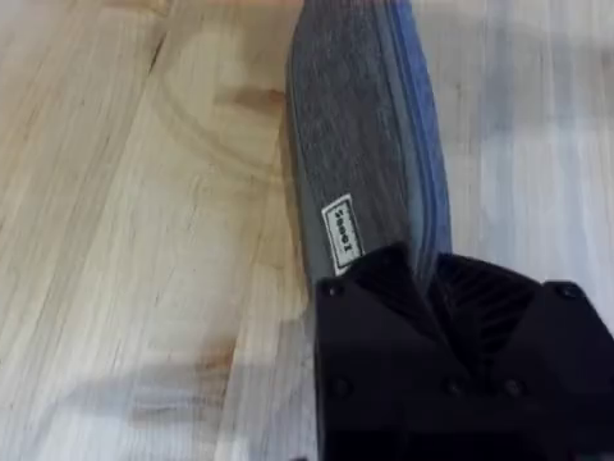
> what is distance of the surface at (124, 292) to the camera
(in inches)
roughly 10.2 inches
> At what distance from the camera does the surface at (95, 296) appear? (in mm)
roughly 257 millimeters
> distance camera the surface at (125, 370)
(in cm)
roughly 24.5 centimeters
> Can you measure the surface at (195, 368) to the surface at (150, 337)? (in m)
roughly 0.030 meters
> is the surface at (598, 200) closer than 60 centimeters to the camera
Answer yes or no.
yes
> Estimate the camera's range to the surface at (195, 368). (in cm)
roughly 24.9 centimeters
